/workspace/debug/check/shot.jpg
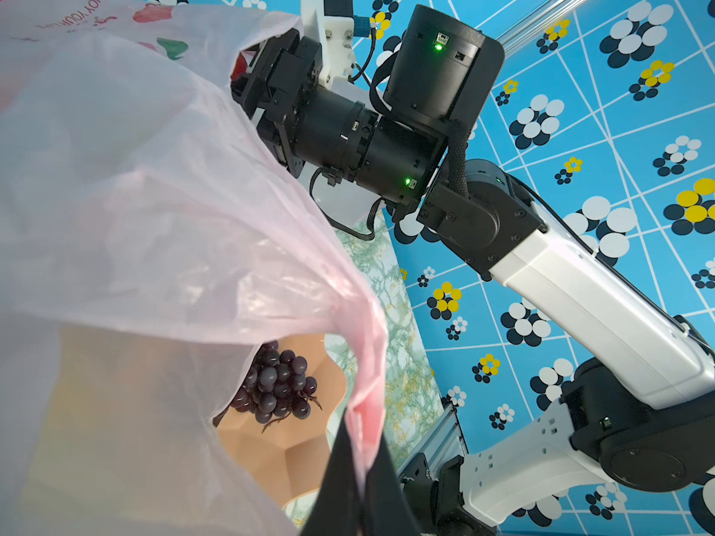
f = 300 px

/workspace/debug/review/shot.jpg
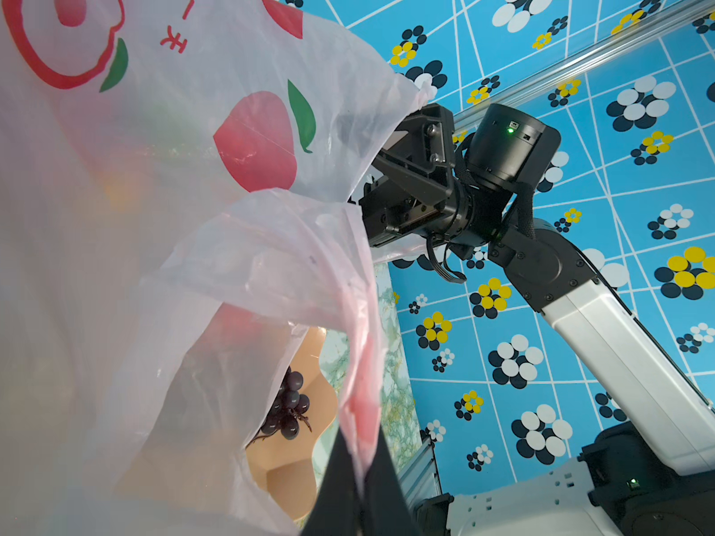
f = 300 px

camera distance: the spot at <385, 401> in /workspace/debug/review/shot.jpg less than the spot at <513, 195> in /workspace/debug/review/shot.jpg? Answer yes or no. no
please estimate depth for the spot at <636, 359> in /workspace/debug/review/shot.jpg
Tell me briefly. I'd estimate 24.9 cm.
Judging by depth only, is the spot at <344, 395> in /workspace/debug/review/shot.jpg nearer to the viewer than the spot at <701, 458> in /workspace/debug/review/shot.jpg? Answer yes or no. yes
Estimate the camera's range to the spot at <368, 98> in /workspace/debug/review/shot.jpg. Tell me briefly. I'd estimate 16.6 cm.
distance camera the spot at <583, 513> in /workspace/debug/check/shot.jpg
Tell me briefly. Maybe 64.9 cm.
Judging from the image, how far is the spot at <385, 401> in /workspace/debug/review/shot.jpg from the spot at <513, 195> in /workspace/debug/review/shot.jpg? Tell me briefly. Just about 48.6 cm.
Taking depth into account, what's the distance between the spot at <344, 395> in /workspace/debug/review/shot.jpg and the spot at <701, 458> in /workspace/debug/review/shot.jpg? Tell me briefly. Straight line: 32.2 cm.
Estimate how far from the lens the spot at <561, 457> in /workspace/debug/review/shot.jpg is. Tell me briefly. I'd estimate 64.5 cm.
